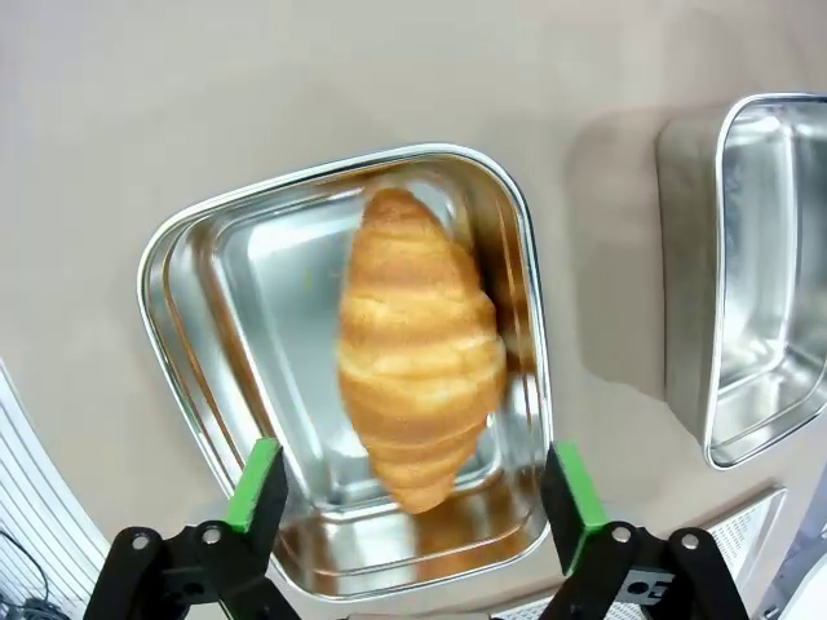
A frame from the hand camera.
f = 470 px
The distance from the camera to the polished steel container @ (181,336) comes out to 150 millimeters.
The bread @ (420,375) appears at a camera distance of 164 millimeters.
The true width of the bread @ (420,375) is 63 millimeters.
